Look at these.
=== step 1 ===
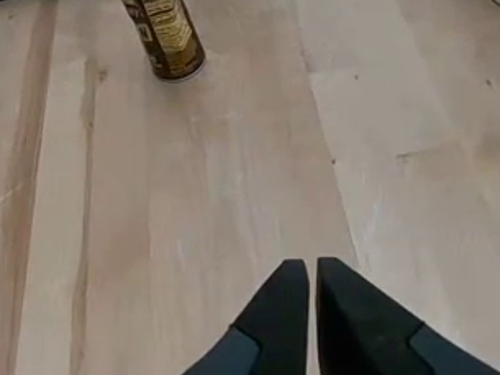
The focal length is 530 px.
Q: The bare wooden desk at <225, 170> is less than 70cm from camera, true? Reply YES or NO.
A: YES.
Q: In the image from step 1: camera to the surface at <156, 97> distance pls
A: Approximately 46.0cm.
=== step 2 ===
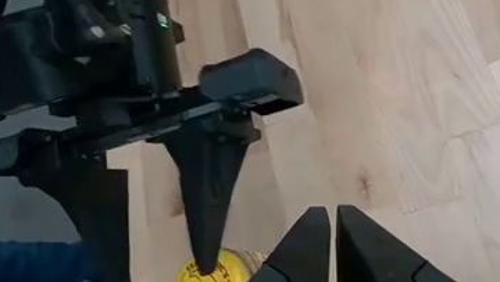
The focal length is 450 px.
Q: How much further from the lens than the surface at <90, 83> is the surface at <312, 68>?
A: Approximately 19.3cm.
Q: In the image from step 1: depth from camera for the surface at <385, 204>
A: Approximately 36.6cm.
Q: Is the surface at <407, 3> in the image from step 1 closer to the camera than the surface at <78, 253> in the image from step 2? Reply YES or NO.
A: YES.
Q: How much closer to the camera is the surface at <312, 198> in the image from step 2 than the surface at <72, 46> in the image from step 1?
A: 15.7cm.
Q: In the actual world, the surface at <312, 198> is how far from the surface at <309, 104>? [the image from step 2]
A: Approximately 8.3cm.
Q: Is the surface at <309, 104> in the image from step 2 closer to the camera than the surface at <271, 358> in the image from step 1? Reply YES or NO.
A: NO.
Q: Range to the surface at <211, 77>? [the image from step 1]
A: Approximately 46.3cm.
